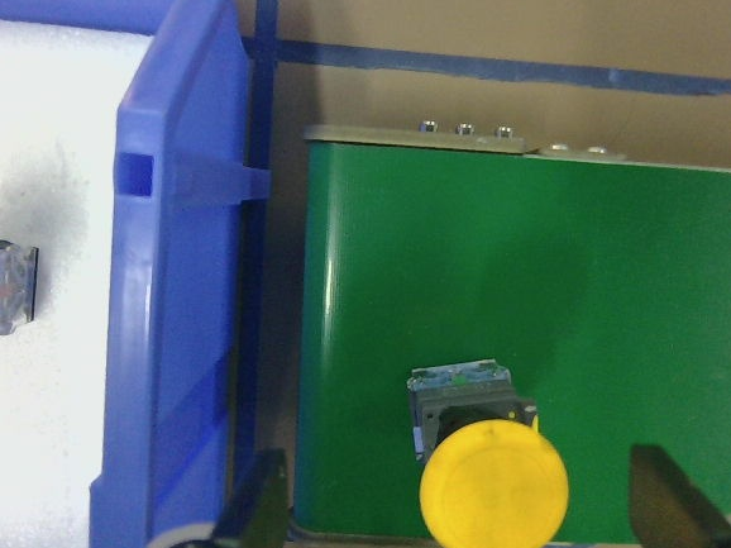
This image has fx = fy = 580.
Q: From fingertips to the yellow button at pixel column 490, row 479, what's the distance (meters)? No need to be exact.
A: 0.01m from the fingertips.
